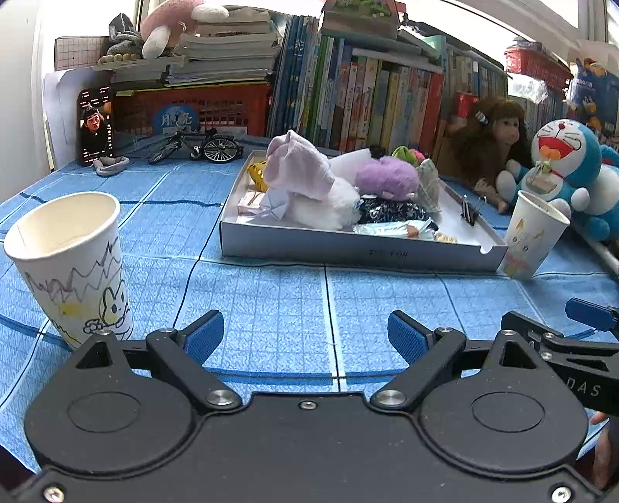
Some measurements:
> Locate any tray with one point.
<348, 247>
> Give a pixel on a blue cloth, and its distance along the optical axis in mm.
<271, 310>, 207 mm
